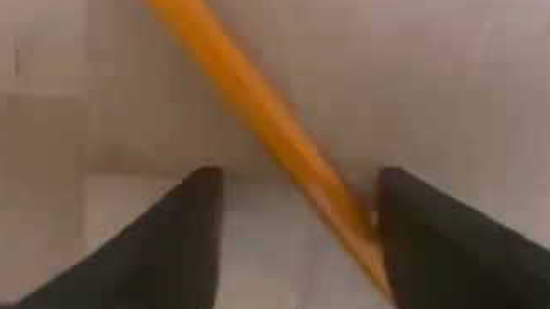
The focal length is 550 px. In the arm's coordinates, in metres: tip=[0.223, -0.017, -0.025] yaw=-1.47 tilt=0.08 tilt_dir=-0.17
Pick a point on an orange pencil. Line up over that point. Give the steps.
Orange pencil: at (186, 26)
Where the gripper would land: (286, 203)
Error right in the picture ≈ -0.018 m
Error up in the picture ≈ 0.038 m
Picture right, in the arm's axes = (cos(yaw), sin(yaw)) = (cos(-1.47), sin(-1.47)) = (0.101, -0.995)
Picture up, in the arm's axes = (-sin(yaw), cos(yaw)) = (0.995, 0.101)
Move = error right · picture right + error up · picture up = -0.018 · (0.101, -0.995) + 0.038 · (0.995, 0.101) = (0.036, 0.022) m
Target = tip + move = (0.223, -0.017) + (0.036, 0.022) = (0.259, 0.005) m
Distance to move = √(0.036² + 0.022²) = 0.042 m
Lined up before moving (within 0.02 m)? 0.042 ≥ 0.02, so no
